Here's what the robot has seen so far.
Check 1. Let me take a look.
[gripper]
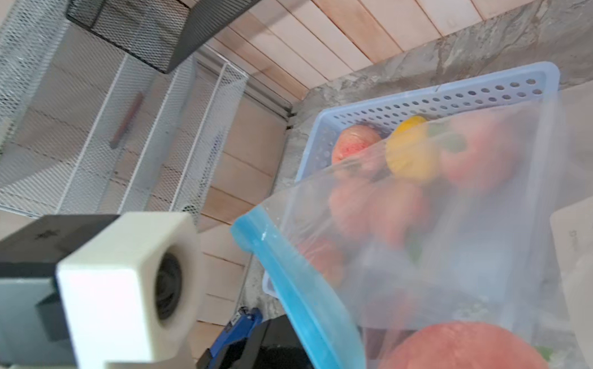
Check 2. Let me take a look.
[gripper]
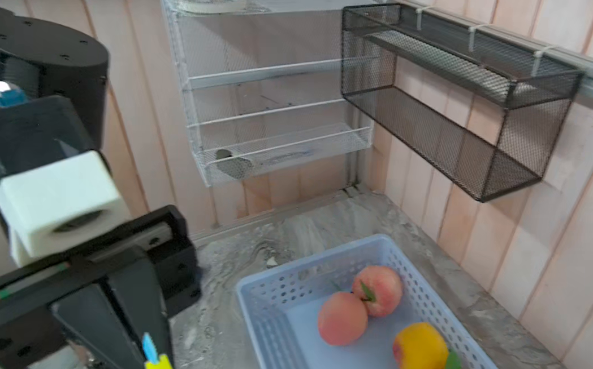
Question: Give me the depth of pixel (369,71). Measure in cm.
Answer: 66.9 centimeters

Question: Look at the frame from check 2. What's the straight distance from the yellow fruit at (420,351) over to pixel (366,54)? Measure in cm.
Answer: 45.7 centimeters

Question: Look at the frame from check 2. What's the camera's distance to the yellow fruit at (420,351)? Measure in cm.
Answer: 46.8 centimeters

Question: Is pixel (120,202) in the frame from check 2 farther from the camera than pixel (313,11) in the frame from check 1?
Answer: no

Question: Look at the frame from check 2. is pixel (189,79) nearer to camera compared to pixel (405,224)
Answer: yes

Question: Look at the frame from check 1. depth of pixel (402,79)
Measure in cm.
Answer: 58.9 centimeters

